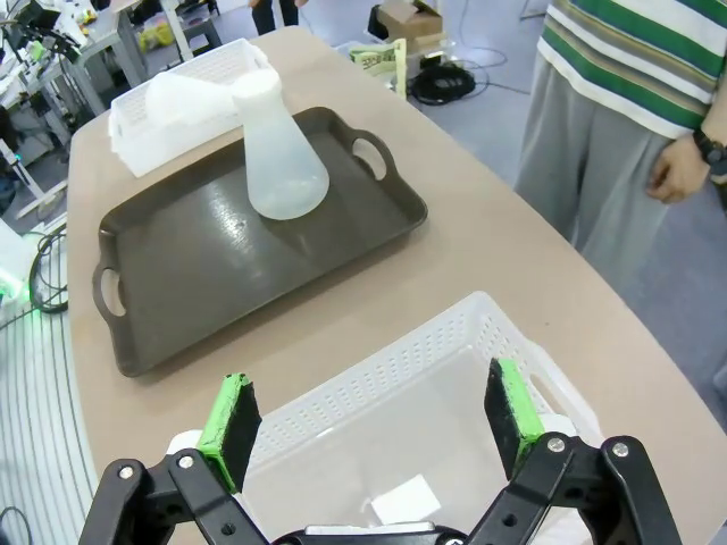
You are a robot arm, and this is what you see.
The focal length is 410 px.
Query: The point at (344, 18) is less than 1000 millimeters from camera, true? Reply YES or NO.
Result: NO
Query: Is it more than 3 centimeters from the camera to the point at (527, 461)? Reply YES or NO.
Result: YES
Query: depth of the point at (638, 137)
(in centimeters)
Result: The point at (638, 137) sits about 50.5 centimeters away.
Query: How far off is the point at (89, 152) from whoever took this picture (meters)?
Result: I'd estimate 0.674 meters.
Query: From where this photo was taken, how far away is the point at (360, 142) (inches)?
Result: That's 21.6 inches.
